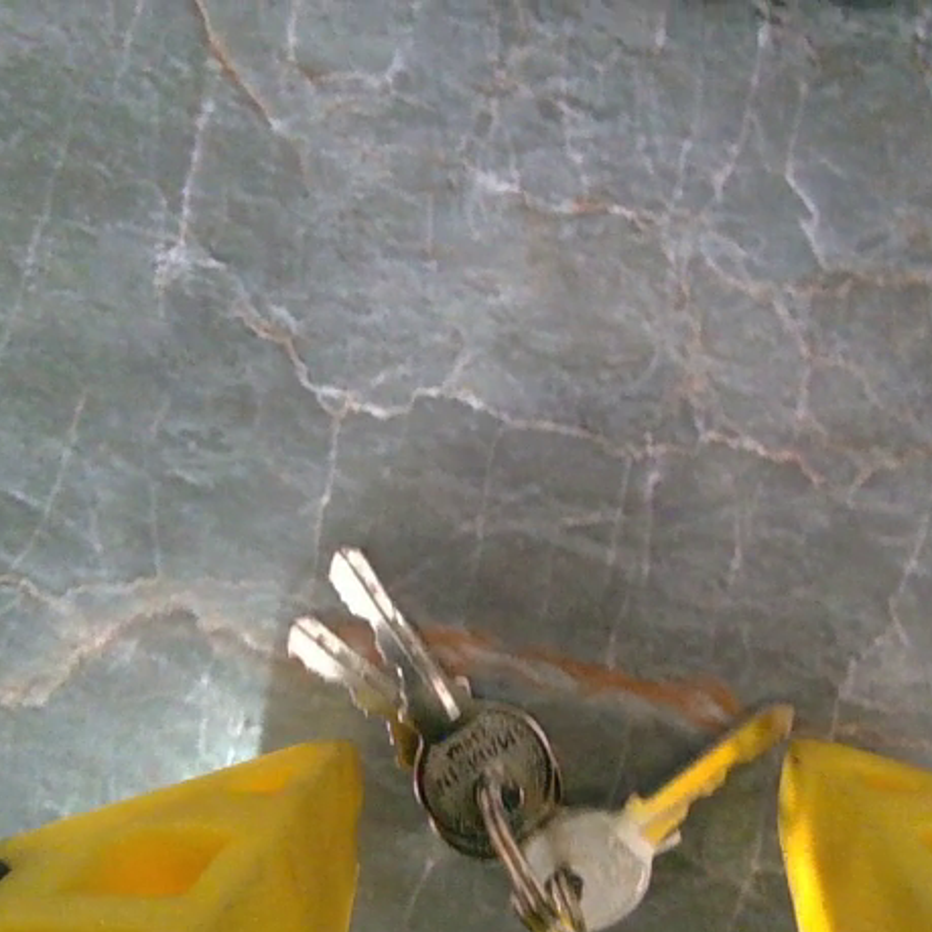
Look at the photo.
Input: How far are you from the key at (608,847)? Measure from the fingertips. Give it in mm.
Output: Looks like 10 mm.
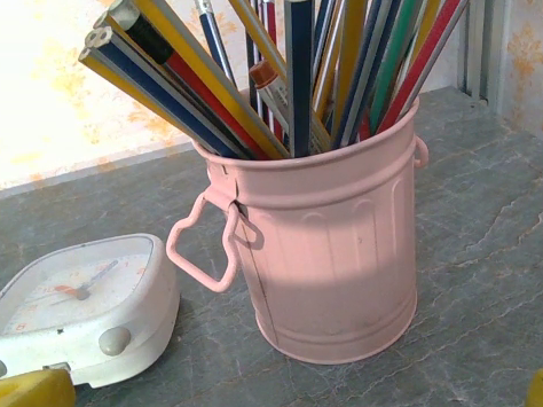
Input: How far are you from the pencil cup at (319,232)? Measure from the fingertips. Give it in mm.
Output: Looks like 84 mm.
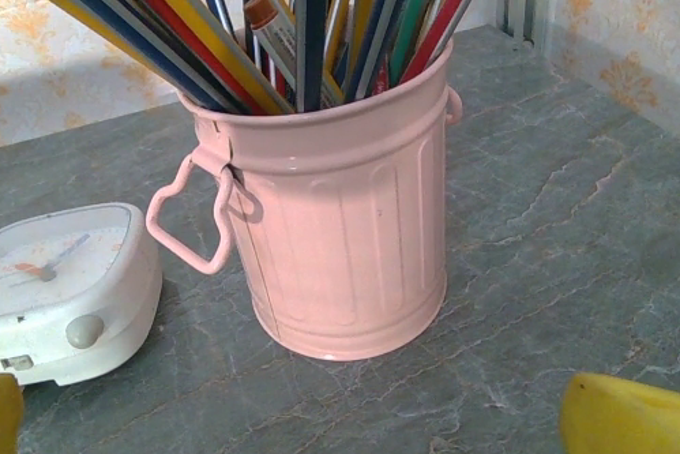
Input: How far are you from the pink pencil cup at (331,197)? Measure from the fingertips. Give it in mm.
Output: Looks like 83 mm.
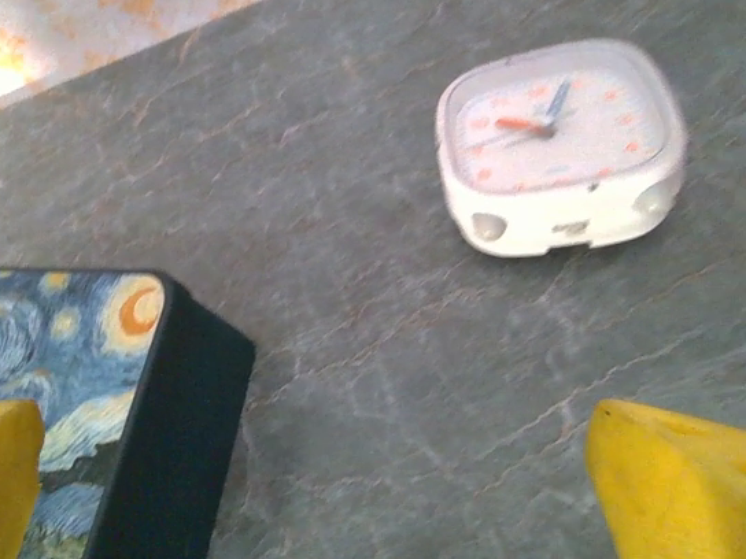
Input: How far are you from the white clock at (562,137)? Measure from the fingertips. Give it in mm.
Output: Looks like 176 mm.
